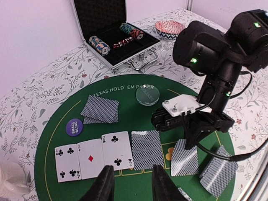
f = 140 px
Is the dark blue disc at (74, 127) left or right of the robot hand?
Left, as far as I can tell.
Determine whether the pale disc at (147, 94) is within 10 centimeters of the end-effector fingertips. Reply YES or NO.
NO
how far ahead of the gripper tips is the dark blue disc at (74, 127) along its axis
About 200 millimeters, forward only.
